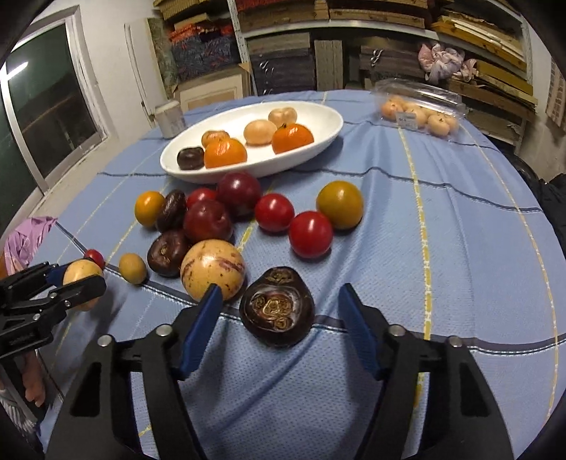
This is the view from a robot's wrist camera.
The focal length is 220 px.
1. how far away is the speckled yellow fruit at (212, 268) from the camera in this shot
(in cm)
about 12.6 cm
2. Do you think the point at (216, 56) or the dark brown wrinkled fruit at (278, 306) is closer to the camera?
the dark brown wrinkled fruit at (278, 306)
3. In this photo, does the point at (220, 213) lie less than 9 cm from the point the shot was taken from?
no
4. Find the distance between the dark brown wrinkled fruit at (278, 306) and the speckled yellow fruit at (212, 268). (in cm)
about 4.5 cm
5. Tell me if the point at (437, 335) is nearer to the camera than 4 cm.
no
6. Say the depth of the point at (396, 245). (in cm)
about 15.1 cm
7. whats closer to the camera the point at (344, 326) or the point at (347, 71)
the point at (344, 326)
